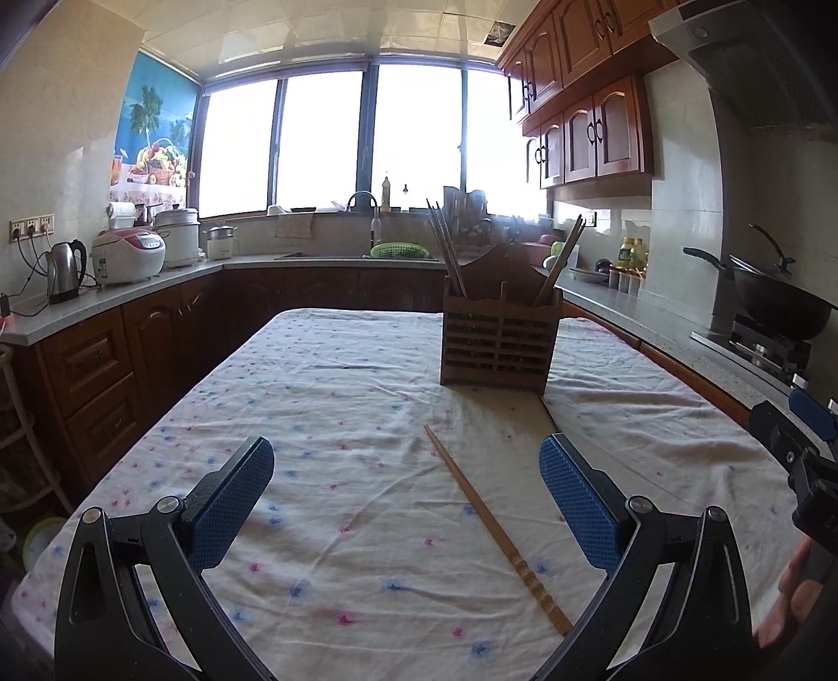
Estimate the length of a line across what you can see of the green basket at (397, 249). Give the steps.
Real size ≈ 28.3 cm
Edges: (371, 250), (427, 250)
Size in pixels = 427 - 371 = 56 px
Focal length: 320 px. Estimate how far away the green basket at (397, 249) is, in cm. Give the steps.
Depth = focal length · real size / size in pixels = 320 · 28.3 / 56 = 161.7 cm
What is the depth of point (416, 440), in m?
0.299
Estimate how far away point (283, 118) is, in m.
1.789
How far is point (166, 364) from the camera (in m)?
1.008
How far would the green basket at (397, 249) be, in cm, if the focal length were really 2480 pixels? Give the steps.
Depth = focal length · real size / size in pixels = 2480 · 28.3 / 56 = 1253.3 cm
